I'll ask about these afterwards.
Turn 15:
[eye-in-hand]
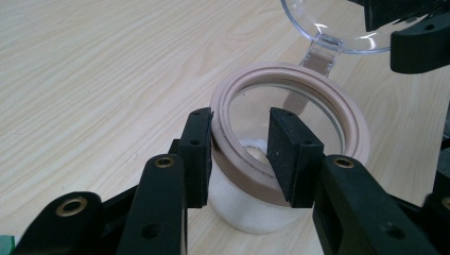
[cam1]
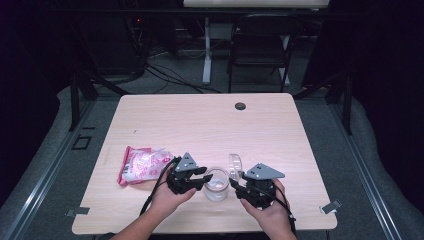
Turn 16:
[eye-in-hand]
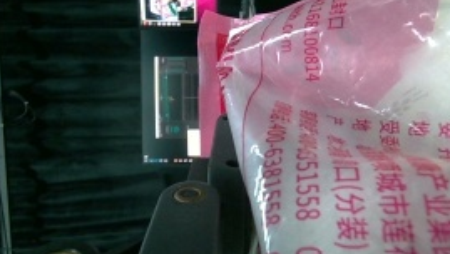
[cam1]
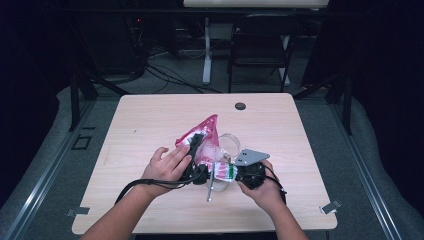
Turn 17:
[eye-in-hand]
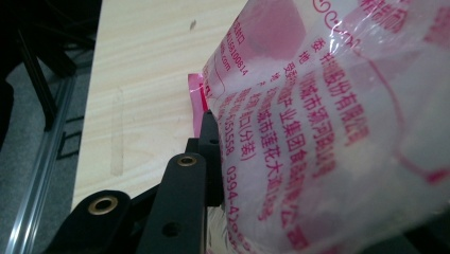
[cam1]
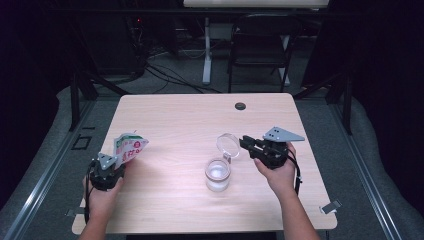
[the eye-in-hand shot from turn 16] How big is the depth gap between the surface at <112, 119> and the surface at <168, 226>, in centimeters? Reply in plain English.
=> About 208.7 cm.
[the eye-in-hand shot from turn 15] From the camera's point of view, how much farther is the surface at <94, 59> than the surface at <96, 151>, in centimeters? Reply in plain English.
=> The surface at <94, 59> sits 6.1 cm further back.
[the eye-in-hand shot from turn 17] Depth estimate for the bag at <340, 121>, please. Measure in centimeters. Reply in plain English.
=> I'd say 5.8 cm.
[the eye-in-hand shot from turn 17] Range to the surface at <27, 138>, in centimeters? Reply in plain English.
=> Roughly 102.6 cm from the viewpoint.
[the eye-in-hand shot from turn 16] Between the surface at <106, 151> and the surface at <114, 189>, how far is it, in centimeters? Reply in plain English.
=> Approximately 23.2 cm.
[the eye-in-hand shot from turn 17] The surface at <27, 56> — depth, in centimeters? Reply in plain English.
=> The surface at <27, 56> sits about 96.6 cm away.
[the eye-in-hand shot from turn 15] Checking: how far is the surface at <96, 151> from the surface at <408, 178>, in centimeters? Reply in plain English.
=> Looks like 27.4 cm.
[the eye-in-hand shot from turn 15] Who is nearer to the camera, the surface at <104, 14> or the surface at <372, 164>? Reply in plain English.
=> The surface at <372, 164> is closer to the camera.
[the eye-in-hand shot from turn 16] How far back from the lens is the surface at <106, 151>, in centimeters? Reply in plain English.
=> The camera is 217.1 cm from the surface at <106, 151>.
